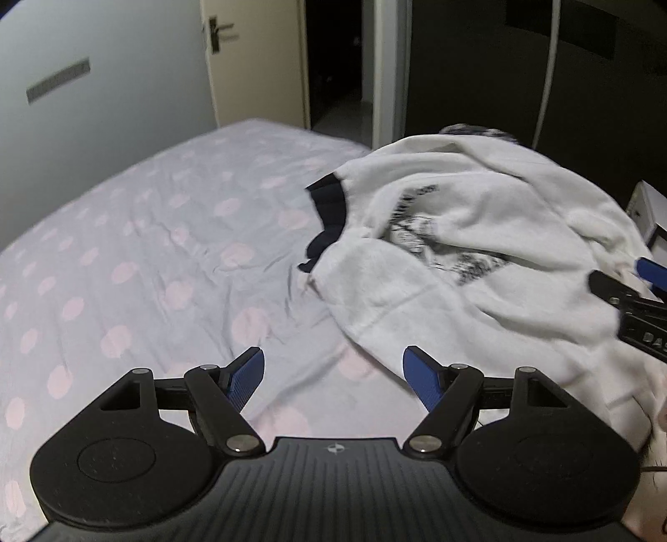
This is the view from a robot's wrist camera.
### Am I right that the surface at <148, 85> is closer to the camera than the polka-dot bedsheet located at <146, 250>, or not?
No

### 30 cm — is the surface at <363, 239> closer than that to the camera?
No

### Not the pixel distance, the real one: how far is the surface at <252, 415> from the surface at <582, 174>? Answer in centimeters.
Roughly 157.1 cm in a straight line.

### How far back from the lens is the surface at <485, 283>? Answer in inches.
The depth is 14.1 in.

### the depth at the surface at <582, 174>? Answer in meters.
About 1.032 m.

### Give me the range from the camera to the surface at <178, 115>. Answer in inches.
Its depth is about 61.6 in.

